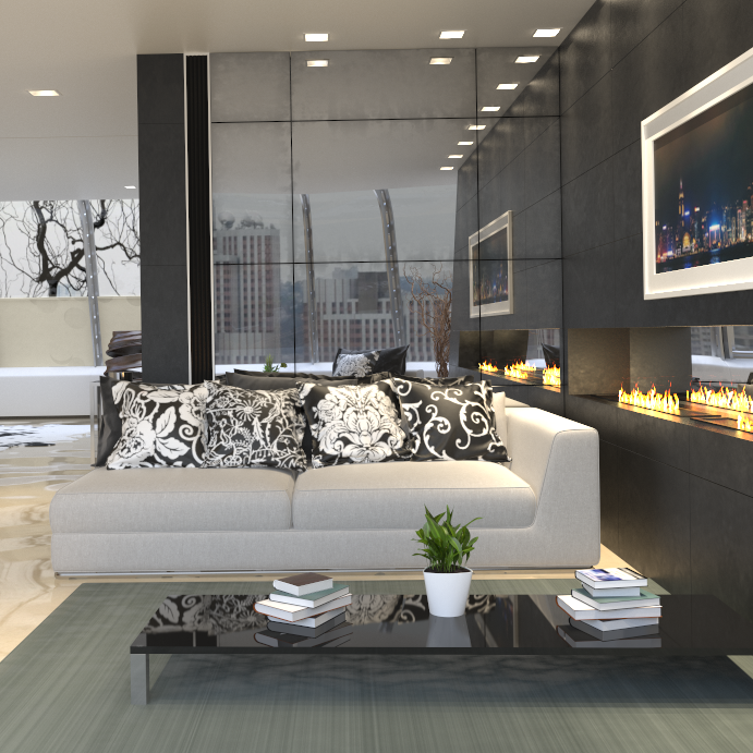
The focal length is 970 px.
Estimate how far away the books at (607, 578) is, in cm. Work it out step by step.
Edge pixels: (578, 579), (645, 578)
Actual span ≈ 22.2 cm
Apparent span = √((645 - 578)² + (579 - 578)²) = 67 px
Distance from the camera = focal length · actual span / apparent span = 970 · 22.2 / 67 = 321.4 cm
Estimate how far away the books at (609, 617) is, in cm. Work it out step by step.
Edge pixels: (558, 605), (661, 609)
Actual span ≈ 34.1 cm
Apparent span = √((661 - 558)² + (609 - 605)²) = 103 px
Distance from the camera = focal length · actual span / apparent span = 970 · 34.1 / 103 = 321.1 cm
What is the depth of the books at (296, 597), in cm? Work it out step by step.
Edge pixels: (254, 608), (350, 592)
Actual span ≈ 32.8 cm
Apparent span = √((350 - 254)² + (608 - 592)²) = 97 px
Distance from the camera = focal length · actual span / apparent span = 970 · 32.8 / 97 = 328.0 cm
